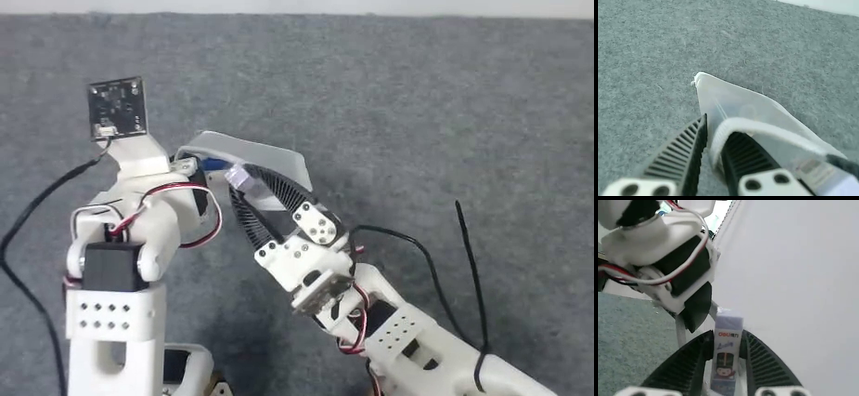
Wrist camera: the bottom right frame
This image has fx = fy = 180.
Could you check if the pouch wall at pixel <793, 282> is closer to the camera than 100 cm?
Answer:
yep
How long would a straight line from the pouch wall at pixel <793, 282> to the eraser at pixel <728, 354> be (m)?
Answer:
0.390 m
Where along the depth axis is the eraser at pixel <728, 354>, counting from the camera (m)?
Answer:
0.121 m
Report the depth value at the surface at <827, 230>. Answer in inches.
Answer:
17.5 in
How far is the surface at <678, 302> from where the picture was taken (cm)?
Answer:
11.7 cm
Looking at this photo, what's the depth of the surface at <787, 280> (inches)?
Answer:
18.8 in
